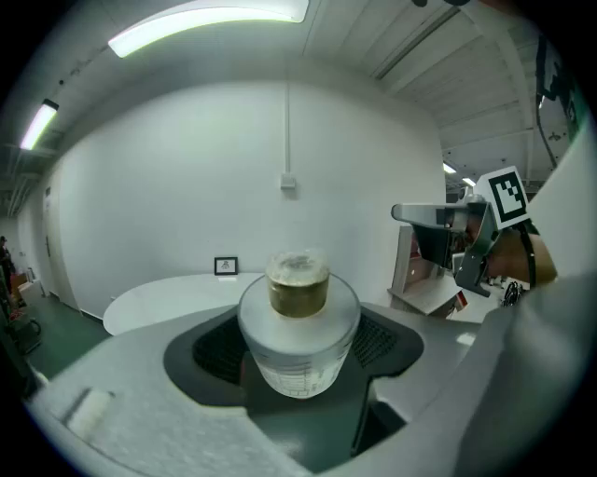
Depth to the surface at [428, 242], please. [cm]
17.5
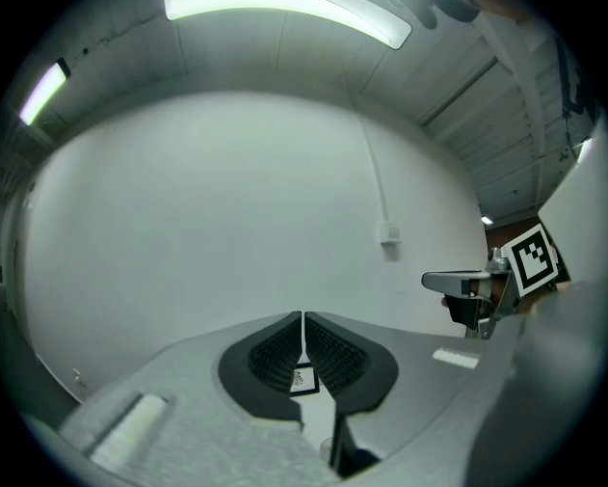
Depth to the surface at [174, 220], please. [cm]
40.9
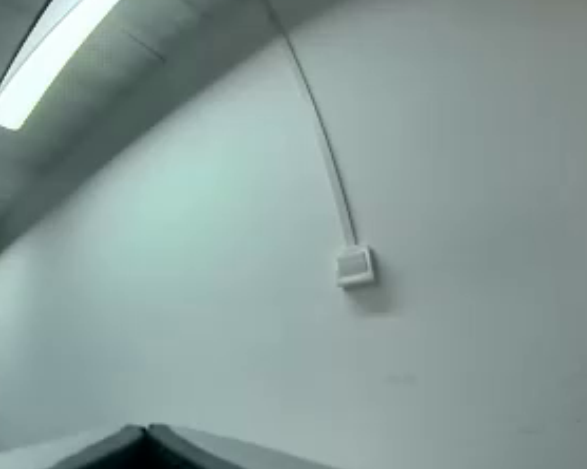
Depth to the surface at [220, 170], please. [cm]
111.4
